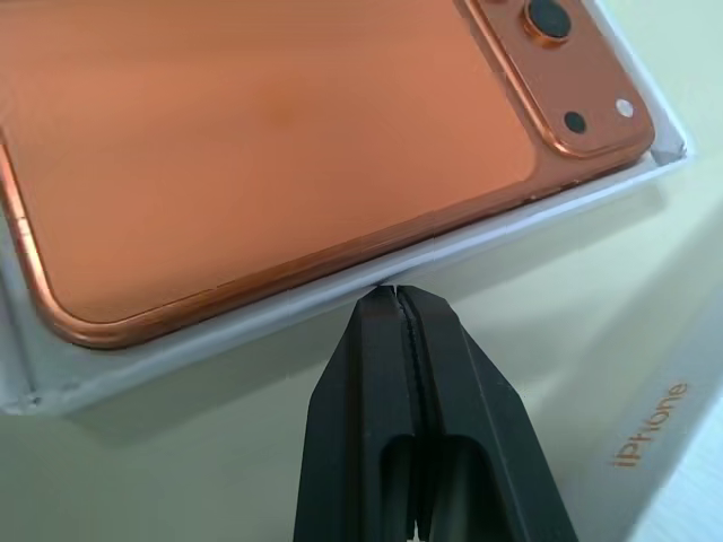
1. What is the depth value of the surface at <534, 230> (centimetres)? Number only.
12.4
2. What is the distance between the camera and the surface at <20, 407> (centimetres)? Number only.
8.0
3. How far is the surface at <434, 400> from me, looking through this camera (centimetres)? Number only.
6.2
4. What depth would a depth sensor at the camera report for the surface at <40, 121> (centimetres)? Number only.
8.5
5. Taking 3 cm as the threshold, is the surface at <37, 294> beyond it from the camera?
yes
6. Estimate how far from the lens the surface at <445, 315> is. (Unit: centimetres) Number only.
7.8
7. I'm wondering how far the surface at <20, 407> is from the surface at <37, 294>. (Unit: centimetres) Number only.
2.2
